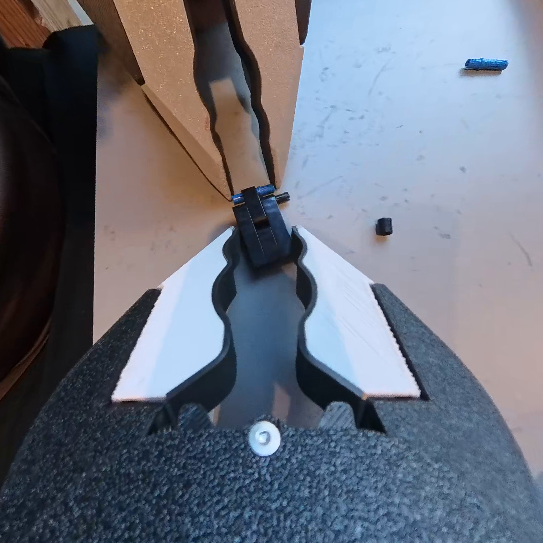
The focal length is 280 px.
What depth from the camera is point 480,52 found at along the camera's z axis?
0.175 meters

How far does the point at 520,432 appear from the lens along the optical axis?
137 millimetres

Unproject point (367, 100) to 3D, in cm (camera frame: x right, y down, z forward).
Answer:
(6.0, -10.7, 16.9)

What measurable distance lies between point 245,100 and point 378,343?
0.163 m

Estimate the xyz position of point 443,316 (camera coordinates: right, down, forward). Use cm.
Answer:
(8.8, 2.2, 14.7)

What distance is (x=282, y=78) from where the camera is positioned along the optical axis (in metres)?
0.120

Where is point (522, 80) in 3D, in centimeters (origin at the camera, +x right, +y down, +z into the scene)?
(15.6, -11.9, 17.2)

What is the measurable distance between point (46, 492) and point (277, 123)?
14.1 cm

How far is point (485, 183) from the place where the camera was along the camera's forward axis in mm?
160

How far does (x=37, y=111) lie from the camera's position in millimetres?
270

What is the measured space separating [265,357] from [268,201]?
81 mm

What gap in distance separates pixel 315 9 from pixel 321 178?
0.409 ft

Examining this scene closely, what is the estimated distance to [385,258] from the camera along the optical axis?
0.500 feet

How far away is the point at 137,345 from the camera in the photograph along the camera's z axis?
2.92 inches

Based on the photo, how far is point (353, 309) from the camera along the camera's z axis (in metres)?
0.087

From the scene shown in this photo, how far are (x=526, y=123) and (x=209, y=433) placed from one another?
0.232 metres

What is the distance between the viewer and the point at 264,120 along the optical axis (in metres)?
0.130

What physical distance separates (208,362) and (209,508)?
0.029 metres
